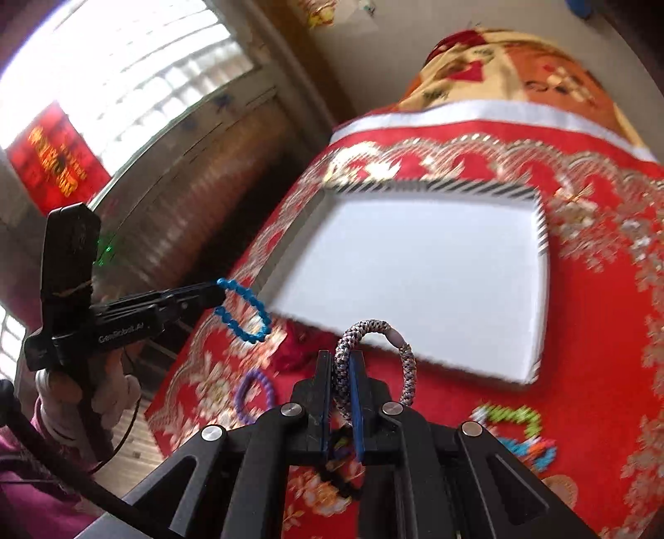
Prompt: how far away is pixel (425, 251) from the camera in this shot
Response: 10.9 in

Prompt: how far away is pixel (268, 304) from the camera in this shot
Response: 13.4 in

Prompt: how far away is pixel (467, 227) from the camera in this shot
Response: 10.5 in

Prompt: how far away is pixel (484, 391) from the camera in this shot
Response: 6.9 in

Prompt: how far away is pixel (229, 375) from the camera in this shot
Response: 12.3 in

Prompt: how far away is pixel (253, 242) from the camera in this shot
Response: 18.7 in

